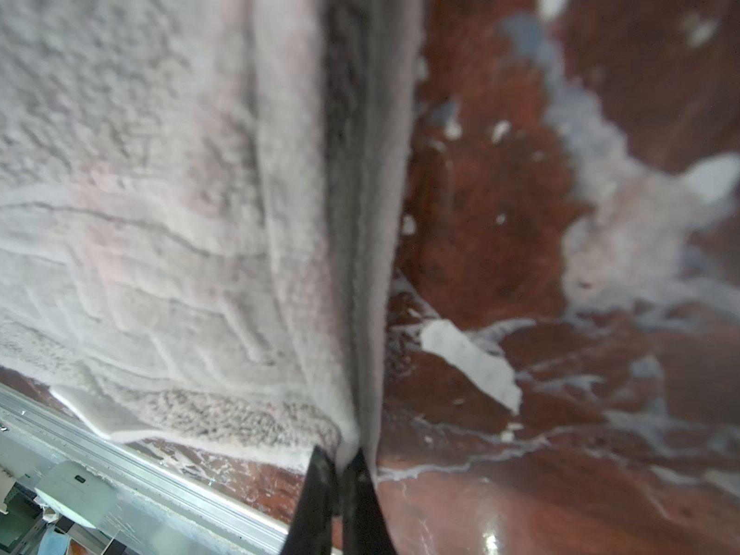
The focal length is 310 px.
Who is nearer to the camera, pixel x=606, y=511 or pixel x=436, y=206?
pixel x=436, y=206
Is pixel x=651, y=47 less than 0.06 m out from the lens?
yep
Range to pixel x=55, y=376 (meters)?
0.095
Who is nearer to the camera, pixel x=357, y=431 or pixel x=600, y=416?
pixel x=600, y=416
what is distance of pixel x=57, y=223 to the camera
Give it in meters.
0.053
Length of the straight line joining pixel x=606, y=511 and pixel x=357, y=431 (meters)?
0.061
